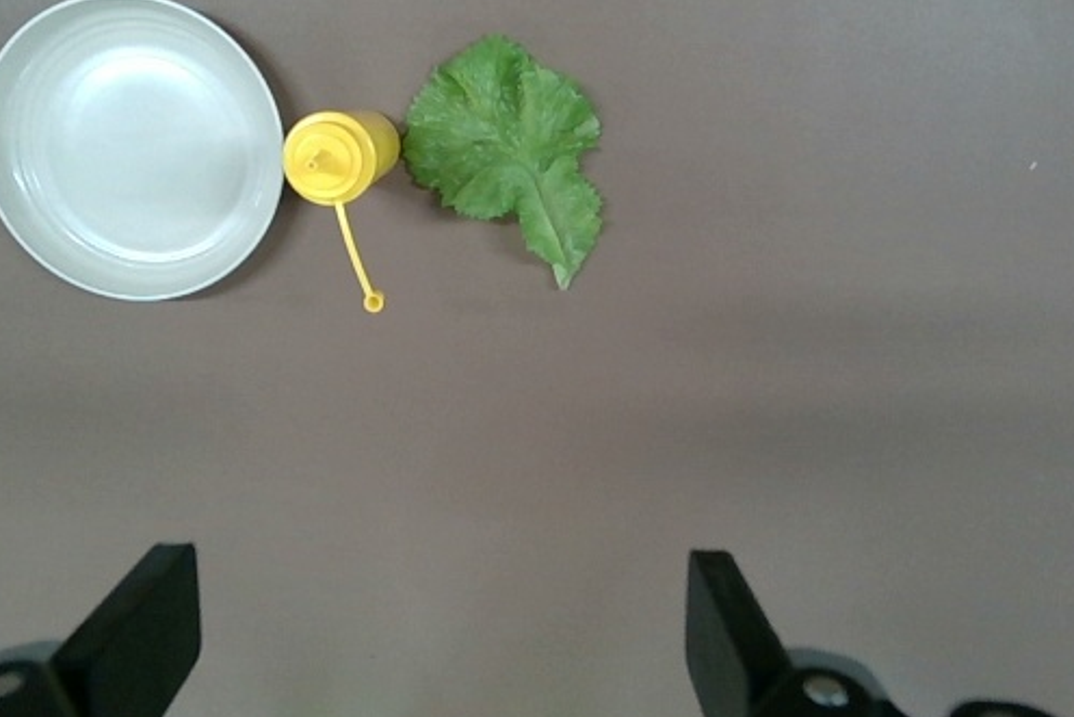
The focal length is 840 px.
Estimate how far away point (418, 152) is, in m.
0.559
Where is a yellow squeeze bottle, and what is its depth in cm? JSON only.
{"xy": [338, 152], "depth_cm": 41.6}
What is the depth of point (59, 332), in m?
0.590
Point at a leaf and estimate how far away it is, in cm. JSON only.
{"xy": [503, 128], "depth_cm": 55.3}
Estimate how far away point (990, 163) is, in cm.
57.1
